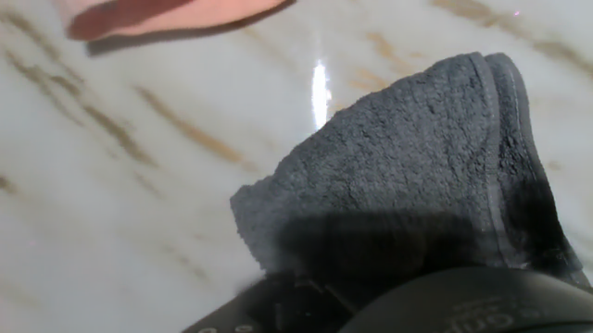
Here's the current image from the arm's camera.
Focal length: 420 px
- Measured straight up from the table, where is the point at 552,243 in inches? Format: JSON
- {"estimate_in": 1.0}
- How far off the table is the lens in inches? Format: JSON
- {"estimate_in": 8.7}
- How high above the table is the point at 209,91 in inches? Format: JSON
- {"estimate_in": 0.0}
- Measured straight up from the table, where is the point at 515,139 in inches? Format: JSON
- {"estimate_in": 1.3}
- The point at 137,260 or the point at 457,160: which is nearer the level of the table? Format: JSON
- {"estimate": "point at 137,260"}
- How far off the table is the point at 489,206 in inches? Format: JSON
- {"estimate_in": 1.4}
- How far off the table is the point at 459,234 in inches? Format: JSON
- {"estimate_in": 1.5}
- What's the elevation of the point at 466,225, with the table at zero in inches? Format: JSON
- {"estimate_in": 1.5}
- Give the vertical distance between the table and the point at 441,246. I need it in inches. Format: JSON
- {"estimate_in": 1.5}
